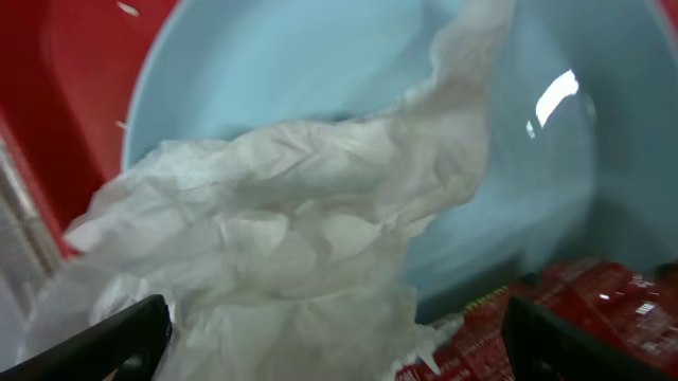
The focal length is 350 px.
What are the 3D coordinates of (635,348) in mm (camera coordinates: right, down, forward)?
(88, 47, 101)

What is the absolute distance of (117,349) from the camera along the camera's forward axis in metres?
0.073

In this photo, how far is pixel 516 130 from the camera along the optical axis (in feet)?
0.412

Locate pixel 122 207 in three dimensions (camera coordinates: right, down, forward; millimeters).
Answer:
(-75, 6, 117)

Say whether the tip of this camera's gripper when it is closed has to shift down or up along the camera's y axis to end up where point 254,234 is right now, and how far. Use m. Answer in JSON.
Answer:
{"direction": "up", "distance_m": 0.019}

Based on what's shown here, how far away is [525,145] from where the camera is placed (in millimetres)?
127

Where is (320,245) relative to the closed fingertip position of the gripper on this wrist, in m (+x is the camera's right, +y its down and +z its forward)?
(-0.006, -0.015, 0.024)

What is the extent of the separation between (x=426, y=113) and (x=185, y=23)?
0.088m

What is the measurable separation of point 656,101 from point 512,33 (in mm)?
58

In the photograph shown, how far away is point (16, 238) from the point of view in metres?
0.119

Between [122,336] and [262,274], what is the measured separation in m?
0.050

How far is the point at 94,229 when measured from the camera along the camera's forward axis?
0.115m

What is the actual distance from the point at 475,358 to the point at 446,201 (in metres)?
0.052

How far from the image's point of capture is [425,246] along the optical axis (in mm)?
131

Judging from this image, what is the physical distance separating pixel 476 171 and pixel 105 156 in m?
0.133

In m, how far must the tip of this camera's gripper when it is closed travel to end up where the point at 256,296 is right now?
0.037

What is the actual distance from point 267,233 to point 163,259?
0.037m

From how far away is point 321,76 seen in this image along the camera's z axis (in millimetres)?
119

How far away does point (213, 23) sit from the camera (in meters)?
0.116

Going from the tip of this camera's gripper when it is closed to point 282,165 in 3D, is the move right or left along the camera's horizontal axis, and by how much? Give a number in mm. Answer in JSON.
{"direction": "left", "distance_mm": 19}

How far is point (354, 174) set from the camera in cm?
12.3

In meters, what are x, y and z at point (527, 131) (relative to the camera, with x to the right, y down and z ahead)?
(0.069, -0.022, 0.126)
